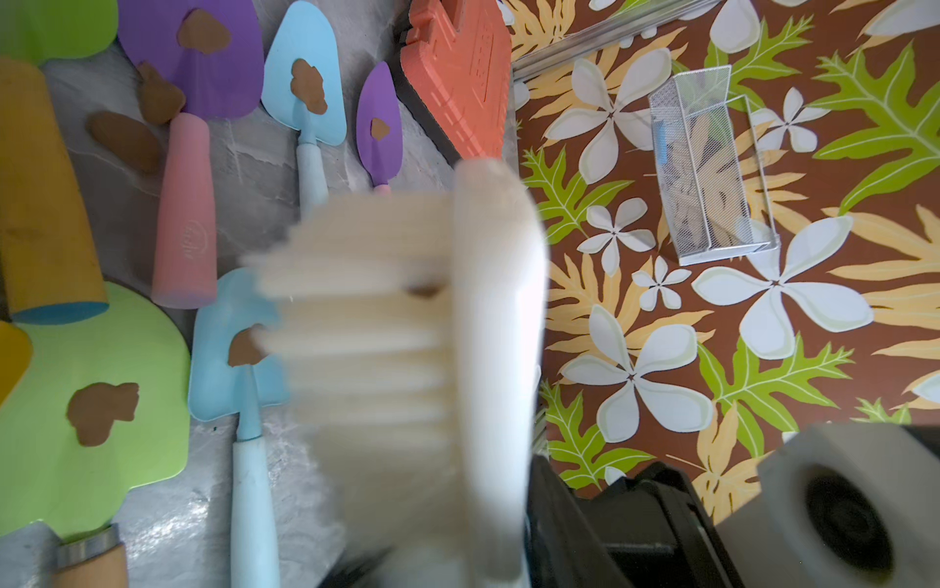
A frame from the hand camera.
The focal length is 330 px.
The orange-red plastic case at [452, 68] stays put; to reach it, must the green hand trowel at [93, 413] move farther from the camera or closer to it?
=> farther
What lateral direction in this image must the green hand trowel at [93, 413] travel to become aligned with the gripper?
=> right
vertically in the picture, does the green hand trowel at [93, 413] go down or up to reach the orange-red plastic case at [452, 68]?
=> up
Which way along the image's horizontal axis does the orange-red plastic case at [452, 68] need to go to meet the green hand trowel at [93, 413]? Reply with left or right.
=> left
